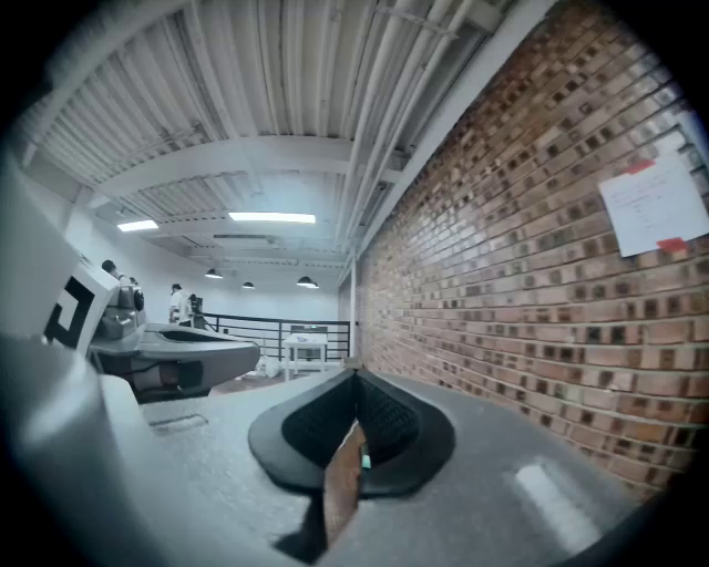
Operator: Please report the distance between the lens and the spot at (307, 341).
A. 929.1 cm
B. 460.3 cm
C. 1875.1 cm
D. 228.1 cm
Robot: D
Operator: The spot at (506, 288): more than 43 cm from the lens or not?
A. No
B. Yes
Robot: B
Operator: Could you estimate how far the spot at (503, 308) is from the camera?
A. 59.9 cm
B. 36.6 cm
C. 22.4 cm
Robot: A
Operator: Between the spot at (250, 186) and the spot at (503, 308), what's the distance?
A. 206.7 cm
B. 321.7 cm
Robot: B
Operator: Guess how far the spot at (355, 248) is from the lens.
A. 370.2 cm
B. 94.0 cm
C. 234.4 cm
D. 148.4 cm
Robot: A
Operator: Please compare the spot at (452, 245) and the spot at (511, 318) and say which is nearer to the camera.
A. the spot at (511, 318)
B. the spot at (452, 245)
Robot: A
